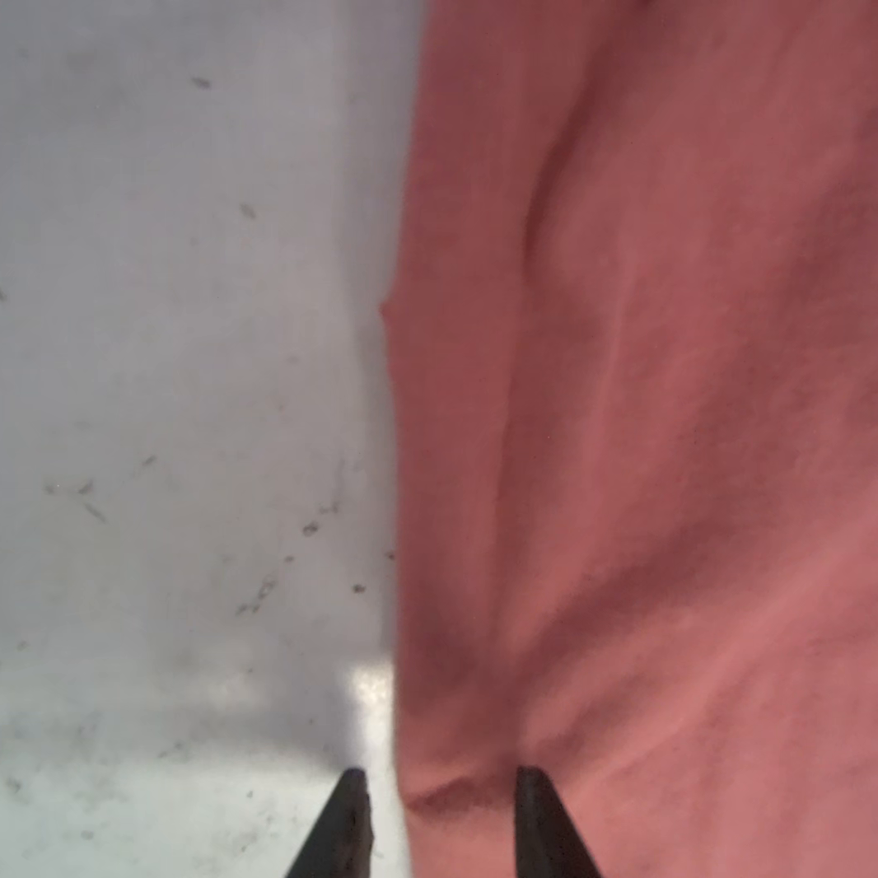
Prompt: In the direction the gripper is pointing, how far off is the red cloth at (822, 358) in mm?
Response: 25 millimetres

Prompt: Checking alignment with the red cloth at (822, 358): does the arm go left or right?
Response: right

